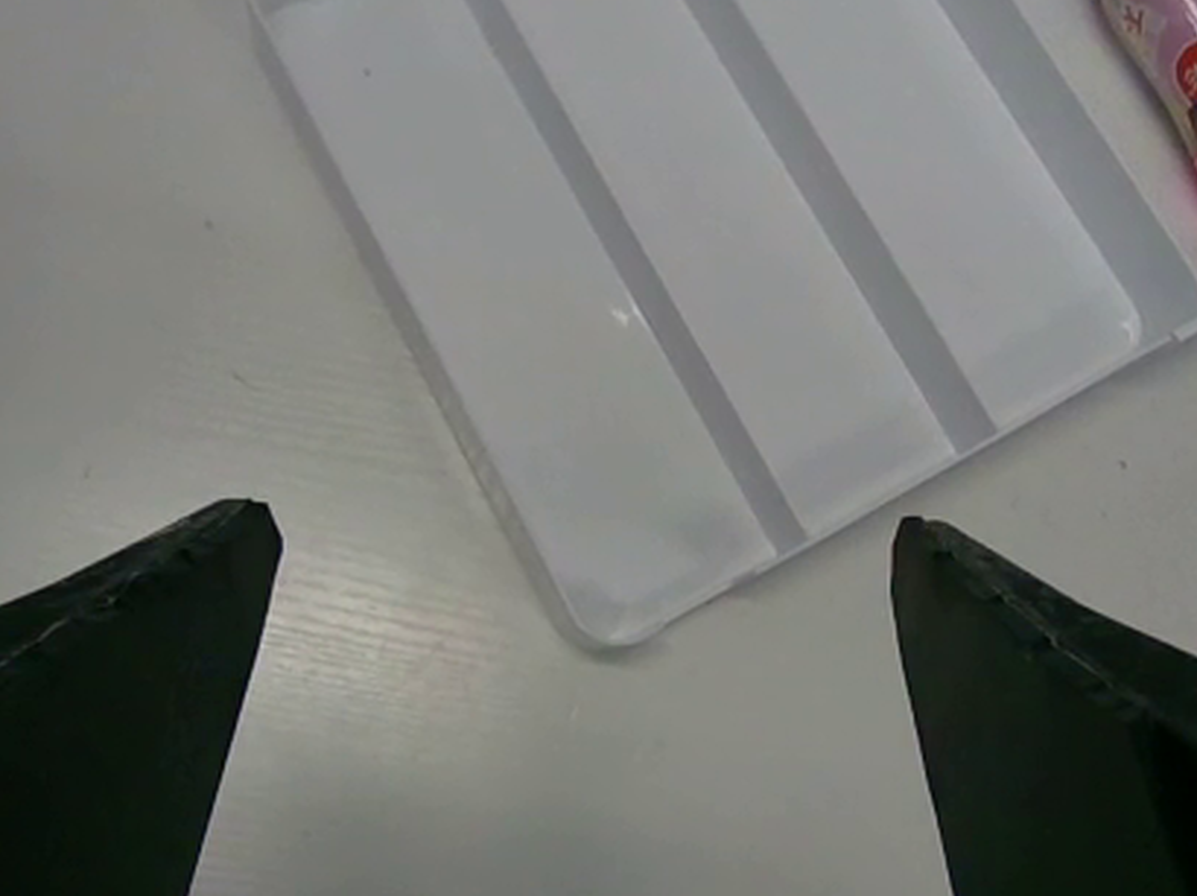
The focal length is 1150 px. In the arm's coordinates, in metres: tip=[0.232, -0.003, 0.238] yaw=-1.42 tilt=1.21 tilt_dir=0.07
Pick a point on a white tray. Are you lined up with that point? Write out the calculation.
White tray: at (754, 170)
Where the gripper would land, going straight down: (455, 684)
Offset right in the image ≈ 0.102 m
Offset up in the image ≈ 0.192 m
Image right, in the arm's axes = (cos(yaw), sin(yaw)) = (cos(-1.42), sin(-1.42)) = (0.150, -0.989)
Image up, in the arm's axes = (-sin(yaw), cos(yaw)) = (0.989, 0.150)
Move = offset right × image right + offset up × image up = 0.102 × (0.150, -0.989) + 0.192 × (0.989, 0.150) = (0.205, -0.072) m
Goal = tip + move = (0.232, -0.003) + (0.205, -0.072) = (0.437, -0.075) m
Distance to move = √(0.205² + (-0.072)²) = 0.217 m
Lined up (within 0.02 m)? 0.217 ≥ 0.02, so no
